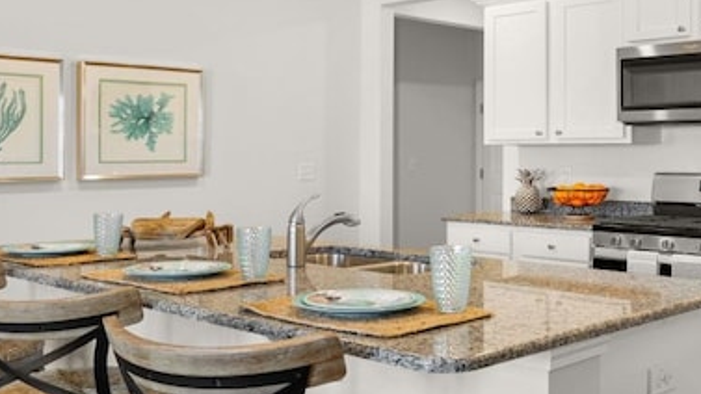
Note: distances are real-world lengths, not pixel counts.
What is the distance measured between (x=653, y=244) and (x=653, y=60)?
969mm

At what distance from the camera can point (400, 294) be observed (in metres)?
2.07

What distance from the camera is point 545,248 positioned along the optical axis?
4726 millimetres

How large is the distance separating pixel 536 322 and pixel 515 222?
10.2 ft

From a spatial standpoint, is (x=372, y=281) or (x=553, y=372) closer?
(x=553, y=372)

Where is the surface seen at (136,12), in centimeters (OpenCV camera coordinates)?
(-126, -110, 537)

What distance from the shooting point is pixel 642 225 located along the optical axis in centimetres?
424

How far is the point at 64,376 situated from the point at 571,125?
3.32 meters

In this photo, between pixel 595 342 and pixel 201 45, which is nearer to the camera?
pixel 595 342

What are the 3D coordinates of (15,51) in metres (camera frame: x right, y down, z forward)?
(-1.78, -0.78, 4.90)

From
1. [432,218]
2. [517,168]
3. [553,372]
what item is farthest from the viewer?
[432,218]

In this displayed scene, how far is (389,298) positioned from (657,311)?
1.99 ft

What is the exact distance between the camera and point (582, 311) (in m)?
1.95

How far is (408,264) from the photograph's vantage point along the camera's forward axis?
3.13 m

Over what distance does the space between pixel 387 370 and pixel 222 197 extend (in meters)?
3.85

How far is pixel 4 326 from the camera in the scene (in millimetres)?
2104

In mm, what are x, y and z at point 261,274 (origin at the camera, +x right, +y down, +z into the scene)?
(-243, 211, 2494)

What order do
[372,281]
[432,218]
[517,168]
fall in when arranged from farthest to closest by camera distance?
[432,218], [517,168], [372,281]

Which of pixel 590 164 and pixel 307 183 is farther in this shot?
pixel 307 183

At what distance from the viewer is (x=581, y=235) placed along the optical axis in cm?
452

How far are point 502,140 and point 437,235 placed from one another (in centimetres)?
300

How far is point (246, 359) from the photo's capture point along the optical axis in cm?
154

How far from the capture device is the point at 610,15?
4699mm
